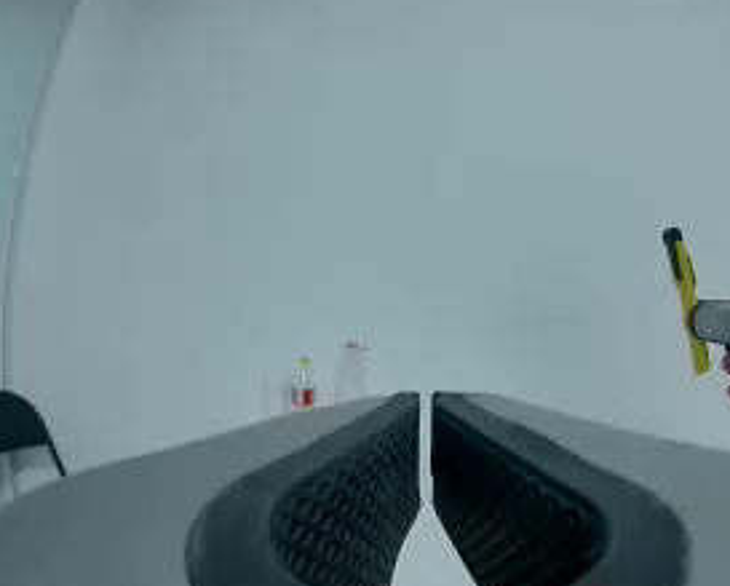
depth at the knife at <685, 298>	23.1 cm
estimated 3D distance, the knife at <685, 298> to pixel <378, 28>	128.0 cm
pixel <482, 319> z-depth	105.8 cm
